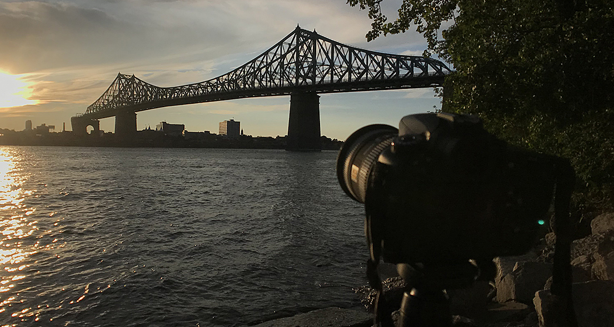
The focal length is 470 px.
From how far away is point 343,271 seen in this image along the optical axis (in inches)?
326

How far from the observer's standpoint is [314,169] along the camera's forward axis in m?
43.1

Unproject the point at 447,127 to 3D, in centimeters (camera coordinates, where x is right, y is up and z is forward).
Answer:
(45, 12, 154)

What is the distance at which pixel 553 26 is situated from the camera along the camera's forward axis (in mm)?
5891

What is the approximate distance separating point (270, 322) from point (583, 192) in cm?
403

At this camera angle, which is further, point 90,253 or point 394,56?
point 394,56

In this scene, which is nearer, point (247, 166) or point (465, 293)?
point (465, 293)

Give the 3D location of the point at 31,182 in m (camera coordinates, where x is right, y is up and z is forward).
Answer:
(-17.01, -1.20, 27.77)

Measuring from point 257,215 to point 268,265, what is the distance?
713 cm

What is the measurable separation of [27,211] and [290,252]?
38.0ft

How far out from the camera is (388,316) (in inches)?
60.8

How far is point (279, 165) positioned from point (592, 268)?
1734 inches

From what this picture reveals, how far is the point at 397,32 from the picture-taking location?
26.8 feet

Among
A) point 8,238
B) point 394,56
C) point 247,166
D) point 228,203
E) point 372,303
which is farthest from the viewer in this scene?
point 394,56

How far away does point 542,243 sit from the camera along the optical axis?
6270mm

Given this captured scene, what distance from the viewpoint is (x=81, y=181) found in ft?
94.1

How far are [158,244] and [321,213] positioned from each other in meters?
7.14

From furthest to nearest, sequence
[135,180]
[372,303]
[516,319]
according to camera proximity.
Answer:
[135,180]
[372,303]
[516,319]

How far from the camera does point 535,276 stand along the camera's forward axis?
4.19 metres

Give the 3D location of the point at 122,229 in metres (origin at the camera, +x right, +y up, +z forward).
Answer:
(-5.16, -1.84, 12.74)

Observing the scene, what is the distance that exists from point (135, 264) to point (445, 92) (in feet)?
24.7

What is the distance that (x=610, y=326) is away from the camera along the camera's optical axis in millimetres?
2959
